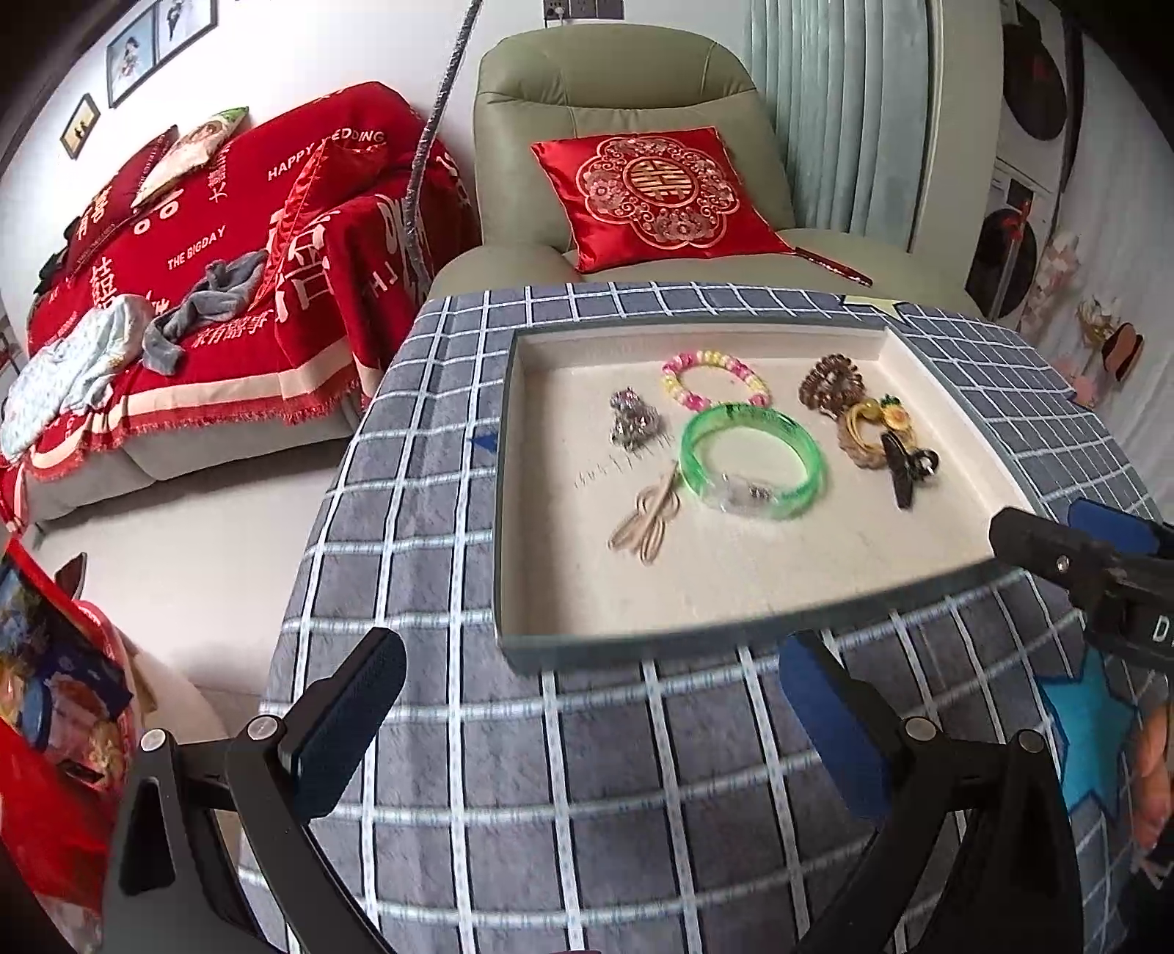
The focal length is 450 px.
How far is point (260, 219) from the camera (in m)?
0.893
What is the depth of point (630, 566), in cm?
19.5
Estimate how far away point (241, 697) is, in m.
0.653
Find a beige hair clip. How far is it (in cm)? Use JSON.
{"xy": [650, 518], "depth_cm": 20.9}
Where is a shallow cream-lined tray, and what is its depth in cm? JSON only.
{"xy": [734, 580], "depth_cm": 18.7}
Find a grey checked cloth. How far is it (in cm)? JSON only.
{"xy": [588, 808], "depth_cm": 13.3}
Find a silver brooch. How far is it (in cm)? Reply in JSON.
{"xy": [635, 426], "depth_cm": 24.5}
